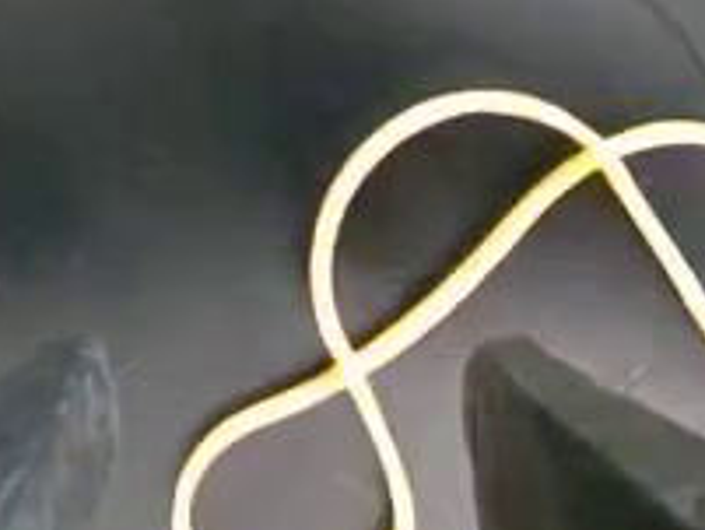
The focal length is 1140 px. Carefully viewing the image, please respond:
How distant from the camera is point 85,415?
91 mm

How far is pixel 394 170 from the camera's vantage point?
0.126 meters

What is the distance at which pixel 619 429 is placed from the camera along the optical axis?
0.088 meters

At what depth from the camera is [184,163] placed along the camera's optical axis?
0.405ft

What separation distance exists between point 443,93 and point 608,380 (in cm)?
3.9

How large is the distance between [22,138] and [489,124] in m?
0.051

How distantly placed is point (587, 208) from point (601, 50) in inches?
0.68

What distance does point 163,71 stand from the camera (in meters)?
0.120

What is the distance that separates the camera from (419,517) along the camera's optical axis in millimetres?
139

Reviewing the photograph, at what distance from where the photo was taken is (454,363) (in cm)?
13.4

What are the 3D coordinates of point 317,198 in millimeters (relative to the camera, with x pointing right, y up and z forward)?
(-4, 7, 126)

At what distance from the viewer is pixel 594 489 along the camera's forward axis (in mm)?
85

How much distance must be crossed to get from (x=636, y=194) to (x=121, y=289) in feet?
0.190

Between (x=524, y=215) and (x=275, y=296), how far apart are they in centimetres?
2.9

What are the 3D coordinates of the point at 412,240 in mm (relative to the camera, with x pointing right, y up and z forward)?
(6, 3, 129)

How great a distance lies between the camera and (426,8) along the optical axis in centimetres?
12.2

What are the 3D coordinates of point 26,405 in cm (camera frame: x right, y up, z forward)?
(-2.5, -1.1, 8.5)
